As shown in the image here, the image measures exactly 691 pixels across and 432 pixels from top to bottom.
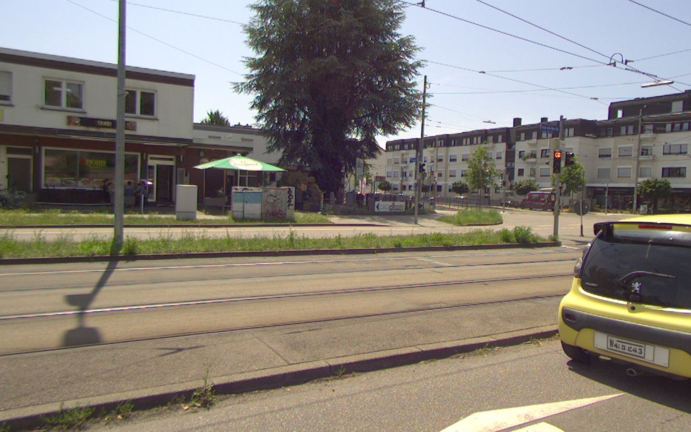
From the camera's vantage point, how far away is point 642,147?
66.1 metres

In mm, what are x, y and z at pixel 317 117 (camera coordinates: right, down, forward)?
(-2093, -7047, 37723)

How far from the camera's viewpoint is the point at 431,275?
910cm

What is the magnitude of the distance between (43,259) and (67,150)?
24.5 meters

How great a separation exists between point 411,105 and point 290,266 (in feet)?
109

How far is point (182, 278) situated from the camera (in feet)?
26.3

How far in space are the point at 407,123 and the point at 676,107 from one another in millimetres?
45488

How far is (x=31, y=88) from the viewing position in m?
23.7

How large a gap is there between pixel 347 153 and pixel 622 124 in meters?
48.7

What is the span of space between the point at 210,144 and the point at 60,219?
12.4 m

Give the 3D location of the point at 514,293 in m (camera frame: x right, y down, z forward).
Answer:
(2.58, 1.14, 7.68)

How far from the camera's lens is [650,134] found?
64793 millimetres

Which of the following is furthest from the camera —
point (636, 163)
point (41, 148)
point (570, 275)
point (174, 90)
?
point (636, 163)

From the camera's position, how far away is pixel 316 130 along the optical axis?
38519 mm

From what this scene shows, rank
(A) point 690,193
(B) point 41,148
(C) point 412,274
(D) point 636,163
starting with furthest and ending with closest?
(D) point 636,163 > (A) point 690,193 > (B) point 41,148 > (C) point 412,274

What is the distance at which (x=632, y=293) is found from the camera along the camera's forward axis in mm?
4202

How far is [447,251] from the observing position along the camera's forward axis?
1300 cm

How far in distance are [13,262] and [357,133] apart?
29.1 metres

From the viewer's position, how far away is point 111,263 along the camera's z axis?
918 centimetres

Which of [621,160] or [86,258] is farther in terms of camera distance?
[621,160]

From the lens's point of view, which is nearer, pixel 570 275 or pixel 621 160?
pixel 570 275

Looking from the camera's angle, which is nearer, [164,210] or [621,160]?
[164,210]

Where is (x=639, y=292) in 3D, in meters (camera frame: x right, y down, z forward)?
(2.47, 0.62, 4.19)
